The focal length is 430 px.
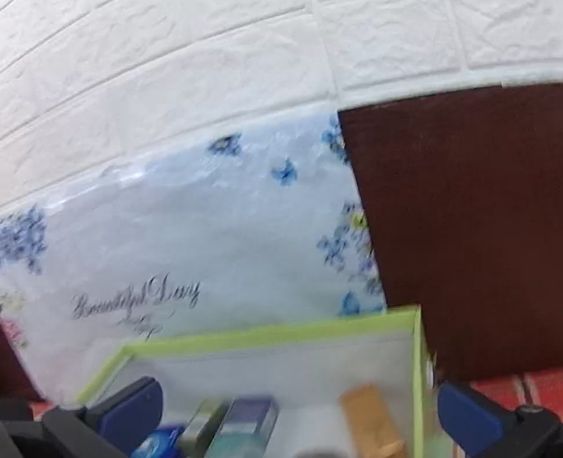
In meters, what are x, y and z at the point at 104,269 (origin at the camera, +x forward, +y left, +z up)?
(0.401, 0.174, -0.036)

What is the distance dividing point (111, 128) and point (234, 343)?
229 mm

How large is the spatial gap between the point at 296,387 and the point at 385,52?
280 mm

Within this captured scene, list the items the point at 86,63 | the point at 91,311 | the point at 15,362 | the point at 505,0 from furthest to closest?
the point at 15,362 → the point at 91,311 → the point at 86,63 → the point at 505,0

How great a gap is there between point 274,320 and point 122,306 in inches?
6.33

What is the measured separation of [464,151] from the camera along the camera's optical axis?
288 mm

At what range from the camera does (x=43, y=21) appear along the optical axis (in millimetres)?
369

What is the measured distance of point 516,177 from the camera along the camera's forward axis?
281mm

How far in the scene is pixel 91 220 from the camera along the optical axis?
39.0cm

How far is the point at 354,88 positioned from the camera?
0.319 meters

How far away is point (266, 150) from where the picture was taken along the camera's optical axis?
327 mm

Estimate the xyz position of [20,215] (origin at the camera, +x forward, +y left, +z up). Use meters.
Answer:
(0.423, 0.292, 0.023)

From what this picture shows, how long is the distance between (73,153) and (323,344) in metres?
0.307

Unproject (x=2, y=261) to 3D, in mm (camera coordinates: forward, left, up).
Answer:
(445, 338, -29)

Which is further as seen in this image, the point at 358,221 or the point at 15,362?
the point at 15,362

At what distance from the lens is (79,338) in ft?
1.456

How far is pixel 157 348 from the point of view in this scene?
37.6cm

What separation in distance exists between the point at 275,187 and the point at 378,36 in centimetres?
14.2

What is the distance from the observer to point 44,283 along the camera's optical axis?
0.432 meters

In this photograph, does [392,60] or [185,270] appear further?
[185,270]

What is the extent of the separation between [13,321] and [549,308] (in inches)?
23.16

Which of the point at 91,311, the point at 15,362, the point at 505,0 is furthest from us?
the point at 15,362

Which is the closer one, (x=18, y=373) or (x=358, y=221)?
(x=358, y=221)
